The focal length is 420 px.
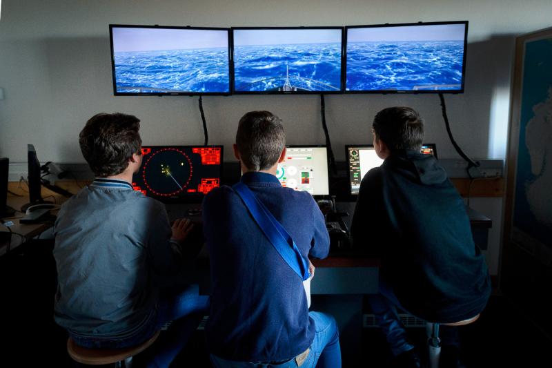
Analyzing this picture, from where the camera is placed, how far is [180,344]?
1.71 metres

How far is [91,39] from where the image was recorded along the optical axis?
253 centimetres

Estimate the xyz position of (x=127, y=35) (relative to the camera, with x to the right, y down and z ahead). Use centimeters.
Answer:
(-80, -80, 226)

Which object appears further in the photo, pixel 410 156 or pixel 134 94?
pixel 134 94

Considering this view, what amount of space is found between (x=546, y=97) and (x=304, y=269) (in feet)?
6.10

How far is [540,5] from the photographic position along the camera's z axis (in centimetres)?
253

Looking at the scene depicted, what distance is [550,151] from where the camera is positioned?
7.30 ft

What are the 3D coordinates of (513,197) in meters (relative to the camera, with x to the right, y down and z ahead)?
(1.46, 0.08, 2.58)

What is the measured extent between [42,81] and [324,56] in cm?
173

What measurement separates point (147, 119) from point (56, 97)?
570mm

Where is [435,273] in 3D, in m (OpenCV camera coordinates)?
(0.56, 0.31, 1.47)

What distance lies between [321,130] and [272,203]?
1541 millimetres

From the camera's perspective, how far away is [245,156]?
4.17 ft

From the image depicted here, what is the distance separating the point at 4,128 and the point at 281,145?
2218 mm

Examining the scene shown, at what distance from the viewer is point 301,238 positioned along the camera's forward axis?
122 centimetres

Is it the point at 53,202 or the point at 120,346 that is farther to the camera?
the point at 53,202

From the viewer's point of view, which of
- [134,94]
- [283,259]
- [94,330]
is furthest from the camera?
[134,94]

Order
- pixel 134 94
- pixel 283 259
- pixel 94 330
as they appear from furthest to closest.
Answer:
pixel 134 94
pixel 94 330
pixel 283 259

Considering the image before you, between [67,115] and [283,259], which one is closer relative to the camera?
[283,259]

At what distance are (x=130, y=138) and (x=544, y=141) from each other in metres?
2.12

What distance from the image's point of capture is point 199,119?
2.63 meters

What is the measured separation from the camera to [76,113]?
8.58 feet

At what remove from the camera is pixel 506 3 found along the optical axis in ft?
8.25
